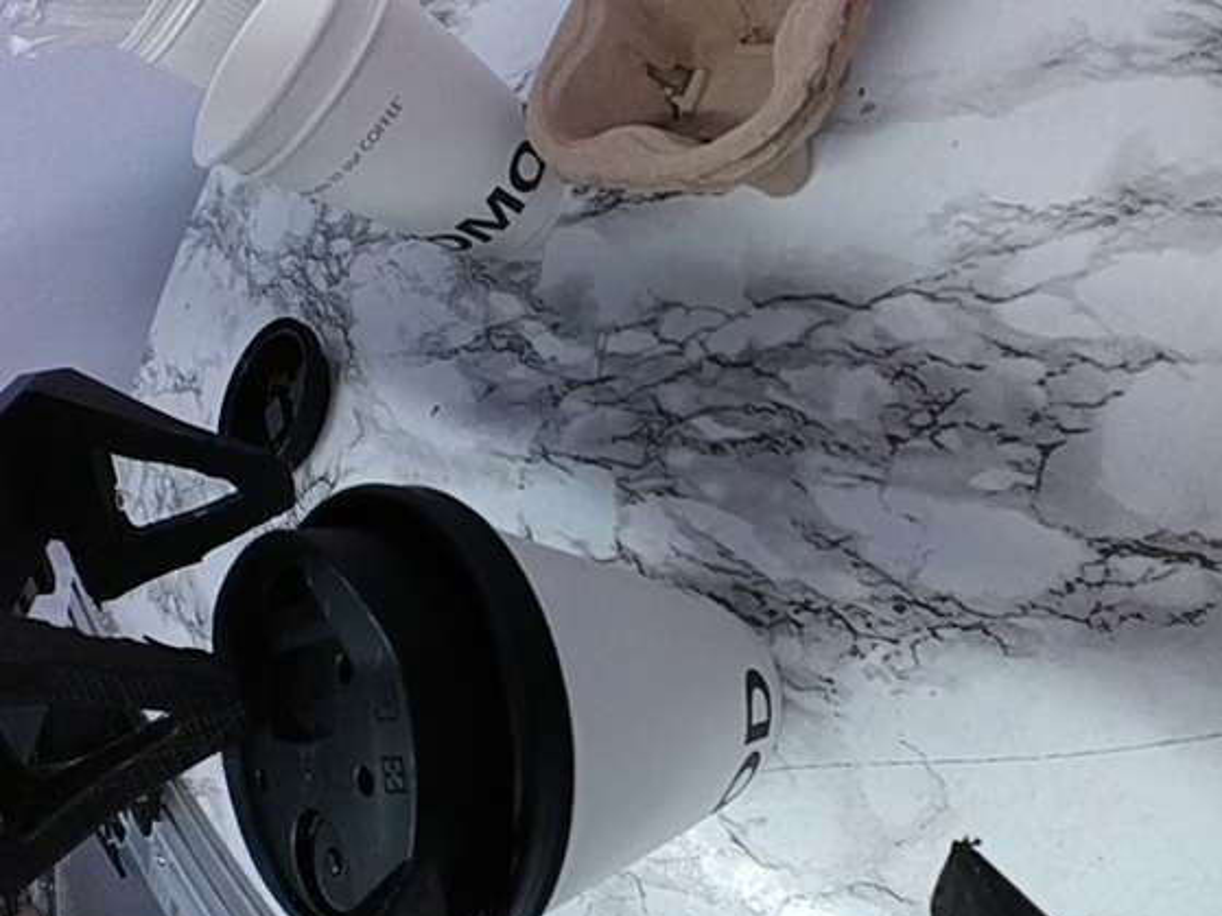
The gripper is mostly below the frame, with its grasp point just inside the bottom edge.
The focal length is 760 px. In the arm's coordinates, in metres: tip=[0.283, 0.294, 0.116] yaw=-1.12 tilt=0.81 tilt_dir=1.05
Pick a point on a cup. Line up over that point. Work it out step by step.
Cup: at (353, 103)
Where the gripper would land: (893, 782)
Gap right in the picture ~ -0.114 m
Gap up in the picture ~ 0.191 m
Picture right, in the arm's axes = (cos(yaw), sin(yaw)) = (cos(-1.12), sin(-1.12)) = (0.436, -0.900)
Picture up, in the arm's axes = (-sin(yaw), cos(yaw)) = (0.900, 0.436)
Move = gap right * picture right + gap up * picture up = -0.114 * (0.436, -0.900) + 0.191 * (0.900, 0.436) = (0.122, 0.186) m
Goal = tip + move = (0.283, 0.294) + (0.122, 0.186) = (0.405, 0.480) m
Length of the move = sqrt(0.122**2 + 0.186**2) = 0.222 m
Lined up to begin with (within 0.02 m)? 0.222 >= 0.02, so no
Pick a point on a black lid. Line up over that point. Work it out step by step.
Black lid: at (381, 628)
Where the gripper would land: (893, 782)
Gap right in the picture ~ -0.035 m
Gap up in the picture ~ 0.037 m
Picture right, in the arm's axes = (cos(yaw), sin(yaw)) = (cos(-1.12), sin(-1.12)) = (0.436, -0.900)
Picture up, in the arm's axes = (-sin(yaw), cos(yaw)) = (0.900, 0.436)
Move = gap right * picture right + gap up * picture up = -0.035 * (0.436, -0.900) + 0.037 * (0.900, 0.436) = (0.018, 0.048) m
Goal = tip + move = (0.283, 0.294) + (0.018, 0.048) = (0.301, 0.342) m
Length of the move = sqrt(0.018**2 + 0.048**2) = 0.051 m
Lined up to begin with (within 0.02 m)? 0.051 >= 0.02, so no
